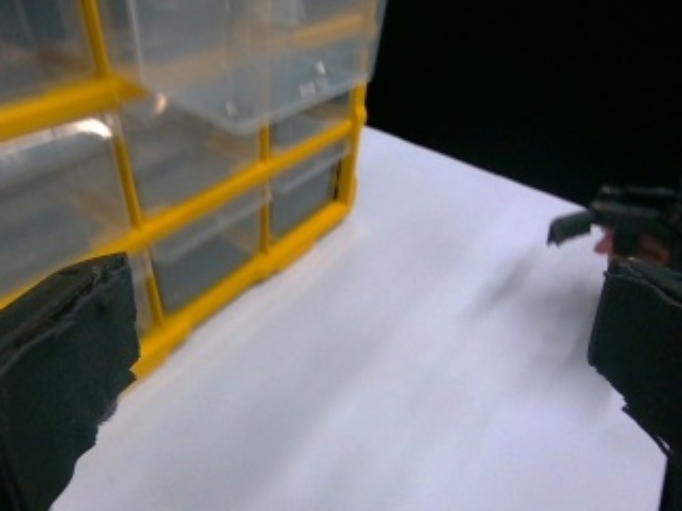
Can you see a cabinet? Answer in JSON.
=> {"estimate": true}
